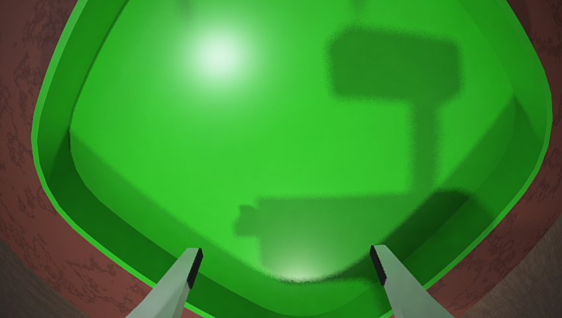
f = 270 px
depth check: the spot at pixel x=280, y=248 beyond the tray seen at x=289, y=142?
yes
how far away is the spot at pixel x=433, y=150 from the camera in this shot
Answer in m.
Estimated at 0.164 m.
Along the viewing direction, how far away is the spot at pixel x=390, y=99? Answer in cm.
The spot at pixel x=390, y=99 sits about 15.3 cm away.
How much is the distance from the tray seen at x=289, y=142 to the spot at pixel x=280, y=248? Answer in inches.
3.3 in
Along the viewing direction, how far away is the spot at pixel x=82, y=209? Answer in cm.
It's roughly 16.3 cm from the lens.
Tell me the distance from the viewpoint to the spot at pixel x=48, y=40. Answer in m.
0.138 m from the camera.
